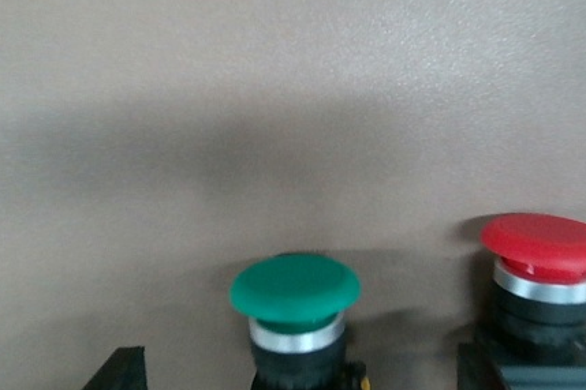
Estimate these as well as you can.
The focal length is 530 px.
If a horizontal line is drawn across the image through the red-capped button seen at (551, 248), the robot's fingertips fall below it.
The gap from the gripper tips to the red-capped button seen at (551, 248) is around 8.1cm.
